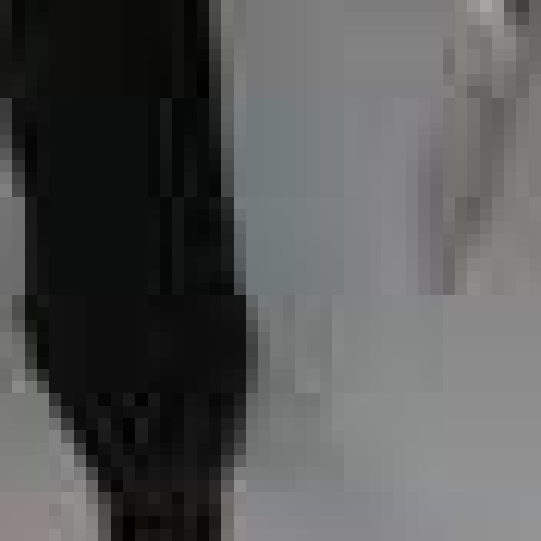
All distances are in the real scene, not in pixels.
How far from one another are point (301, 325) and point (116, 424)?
8.6cm

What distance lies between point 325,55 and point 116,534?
9.1 centimetres

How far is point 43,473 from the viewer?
11.05 inches

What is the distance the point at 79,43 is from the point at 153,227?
0.088 feet

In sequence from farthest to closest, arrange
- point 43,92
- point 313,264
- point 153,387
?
point 313,264 > point 153,387 > point 43,92

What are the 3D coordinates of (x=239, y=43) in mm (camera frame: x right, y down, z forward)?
(-5, -40, 227)

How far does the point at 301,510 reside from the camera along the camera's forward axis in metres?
0.289

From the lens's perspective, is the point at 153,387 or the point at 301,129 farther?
the point at 301,129

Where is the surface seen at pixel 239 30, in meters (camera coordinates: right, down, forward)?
(-0.005, -0.042, 0.226)

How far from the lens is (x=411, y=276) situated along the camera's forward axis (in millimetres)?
256

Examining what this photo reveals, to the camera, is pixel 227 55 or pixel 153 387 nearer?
pixel 153 387

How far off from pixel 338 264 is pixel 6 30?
0.113 meters

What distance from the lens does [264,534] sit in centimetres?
29.3

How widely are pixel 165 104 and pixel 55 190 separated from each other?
0.018 meters

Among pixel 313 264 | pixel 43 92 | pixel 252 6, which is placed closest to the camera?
pixel 43 92

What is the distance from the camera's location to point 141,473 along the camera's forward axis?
7.36 inches

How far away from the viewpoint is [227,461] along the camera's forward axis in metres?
0.193

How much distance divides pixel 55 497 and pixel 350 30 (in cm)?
12.5

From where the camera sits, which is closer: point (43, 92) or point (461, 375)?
point (43, 92)

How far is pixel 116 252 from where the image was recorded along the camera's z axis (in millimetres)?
166

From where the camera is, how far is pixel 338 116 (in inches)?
9.28

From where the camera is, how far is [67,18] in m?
0.150

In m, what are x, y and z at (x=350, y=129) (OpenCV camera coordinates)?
(0.015, -0.026, 0.237)
